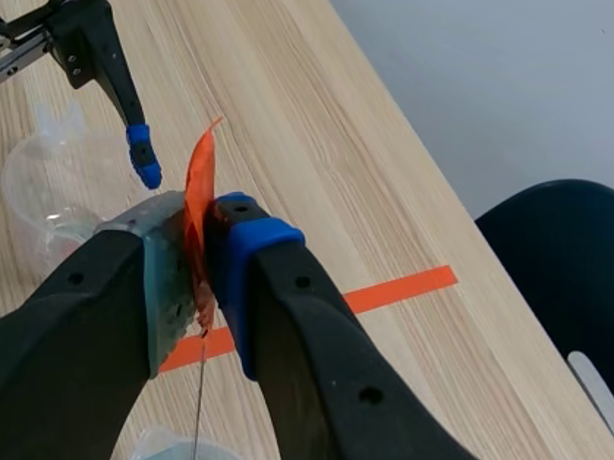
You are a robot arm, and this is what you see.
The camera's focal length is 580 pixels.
Q1. Relative to the point at (25,47), how far back does the point at (418,95) sit? No need to be exact. Tell me briefly.
A1. 0.84 metres, approximately.

Q2. What's the distance from my viewpoint to the point at (324,453)? No need to be exact. Tell me briefly.
A2. 0.07 metres, roughly.

Q3. Which is the more faraway one, the point at (301,142) or the point at (156,456)? Tell me briefly.
A3. It would be the point at (301,142).

